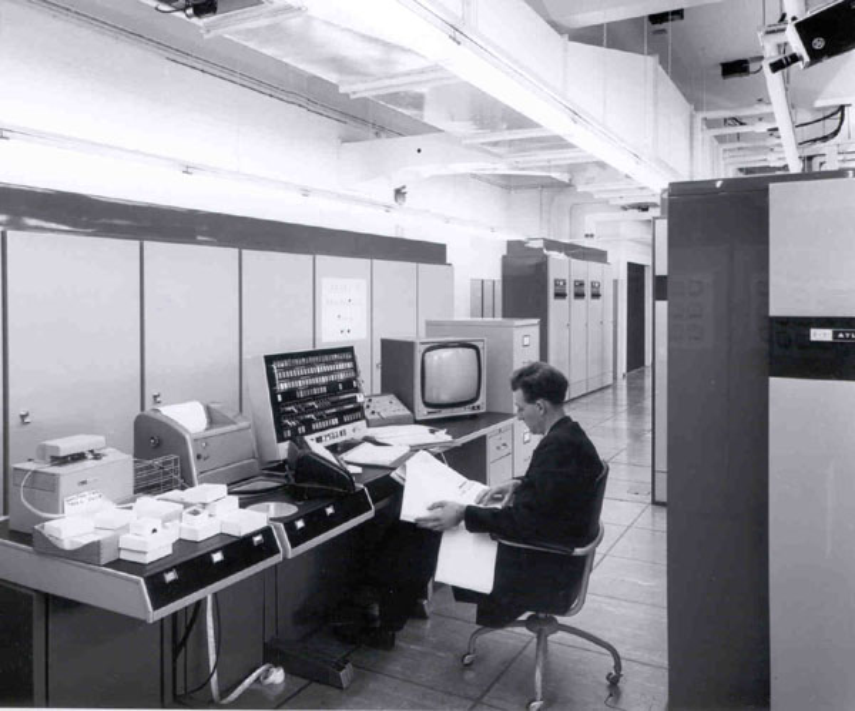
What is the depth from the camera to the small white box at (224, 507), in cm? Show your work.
Opposite edges: (208, 512), (238, 500)
Real size across the line of sight ≈ 9.7 cm
Apparent size = √((238 − 208)² + (512 − 500)²) = 32 px
Focal length ≈ 740 px
Depth = focal length × real size / apparent size = 740 × 9.7 / 32 = 224.3 cm
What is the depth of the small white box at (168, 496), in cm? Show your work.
Opposite edges: (156, 495), (184, 501)
Real size across the line of sight ≈ 8.8 cm
Apparent size = √((184 − 156)² + (501 − 495)²) = 29 px
Depth = focal length × real size / apparent size = 740 × 8.8 / 29 = 224.6 cm
